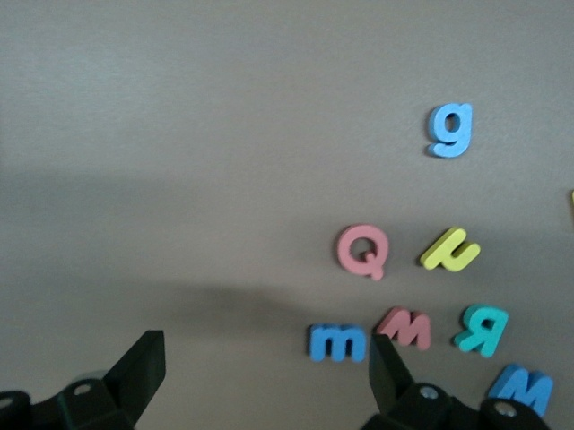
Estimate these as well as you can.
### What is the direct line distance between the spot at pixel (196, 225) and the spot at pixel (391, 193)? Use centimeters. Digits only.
12.8

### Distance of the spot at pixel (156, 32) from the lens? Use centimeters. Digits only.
20.6

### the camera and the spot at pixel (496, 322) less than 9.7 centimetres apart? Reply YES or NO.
NO

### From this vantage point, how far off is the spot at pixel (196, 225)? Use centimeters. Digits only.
22.5

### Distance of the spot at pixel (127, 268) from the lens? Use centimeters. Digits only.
22.8

